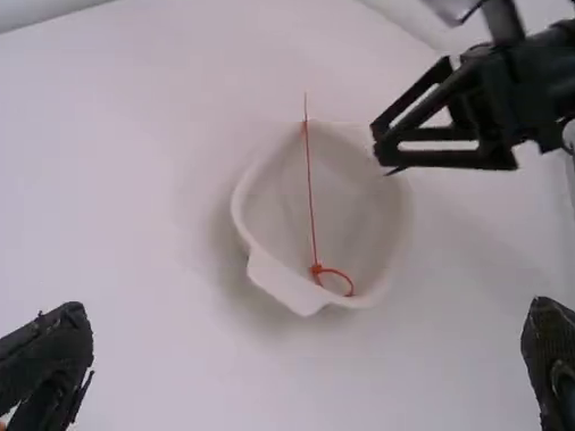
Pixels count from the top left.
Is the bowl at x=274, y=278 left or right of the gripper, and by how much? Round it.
left 2 centimetres
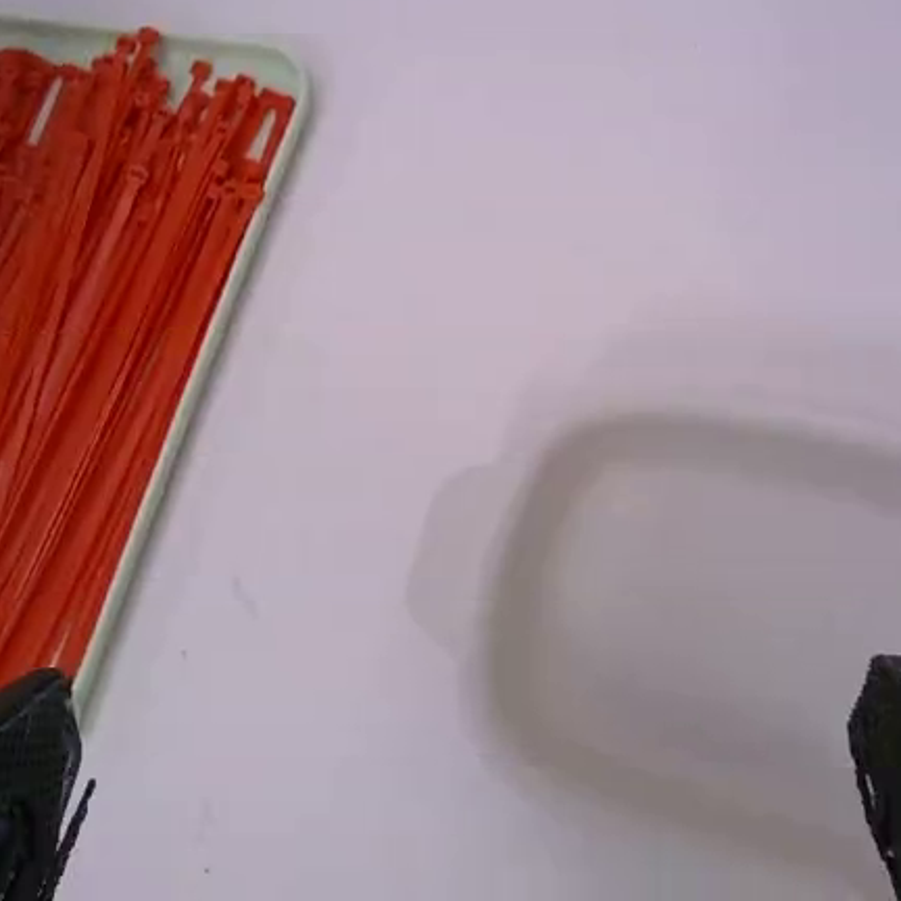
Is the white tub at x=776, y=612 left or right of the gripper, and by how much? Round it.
right 11 centimetres
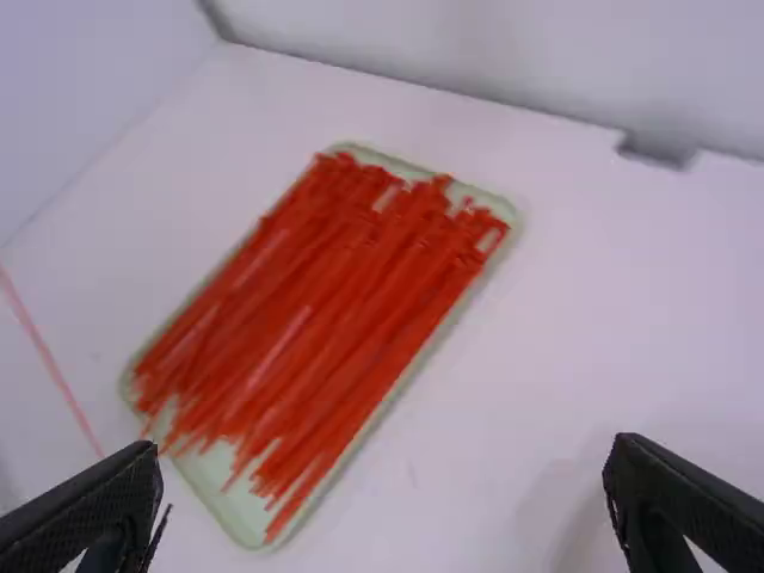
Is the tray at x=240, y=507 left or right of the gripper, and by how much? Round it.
left 12 centimetres
